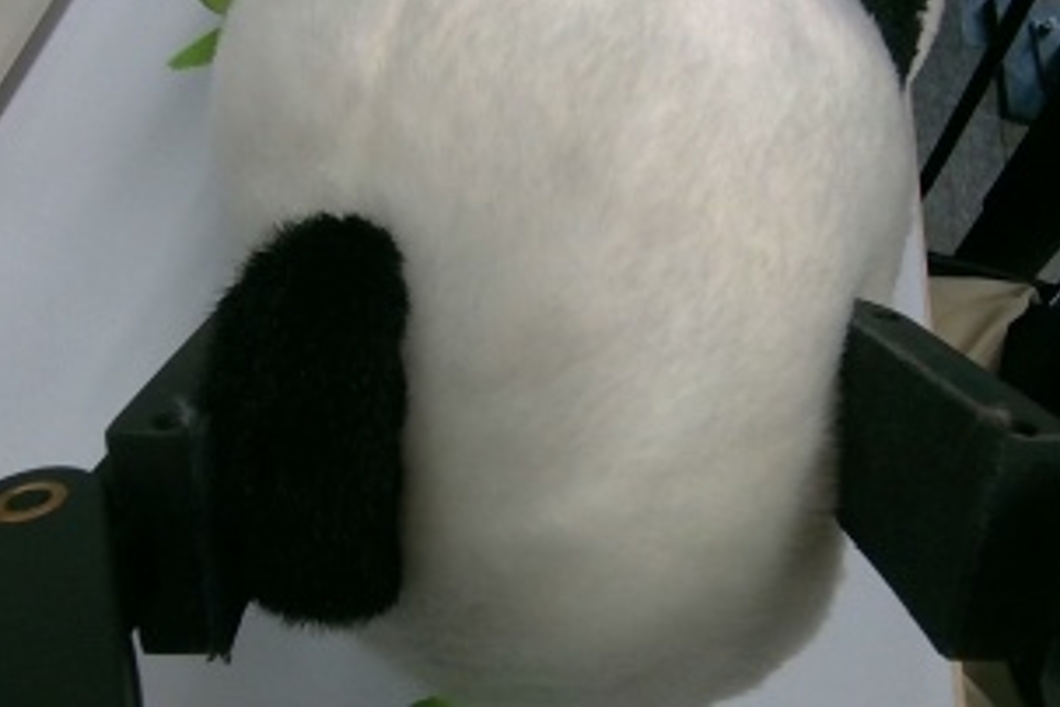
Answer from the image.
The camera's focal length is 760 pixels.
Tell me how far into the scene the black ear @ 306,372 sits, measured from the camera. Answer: ~2.7in
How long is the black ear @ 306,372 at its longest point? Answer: ~1.5in
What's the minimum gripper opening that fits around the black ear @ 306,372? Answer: ~0.7in
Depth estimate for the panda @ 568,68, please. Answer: ~2.7in
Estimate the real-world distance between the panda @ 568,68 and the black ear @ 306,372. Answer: ~1.4in
